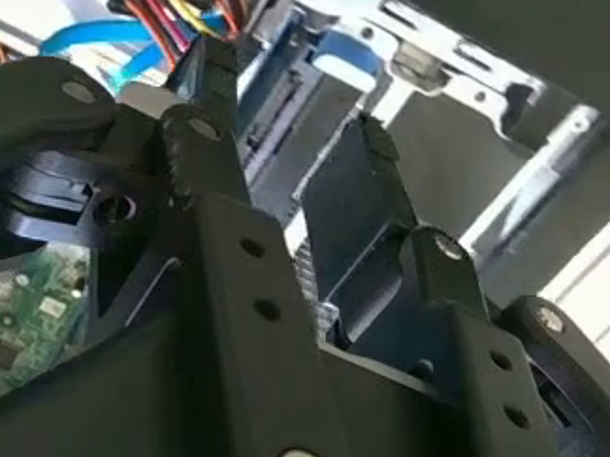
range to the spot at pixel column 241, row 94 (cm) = 21.4
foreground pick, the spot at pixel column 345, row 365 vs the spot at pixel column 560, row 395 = spot at pixel column 345, row 365
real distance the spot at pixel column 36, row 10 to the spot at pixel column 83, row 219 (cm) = 27.2
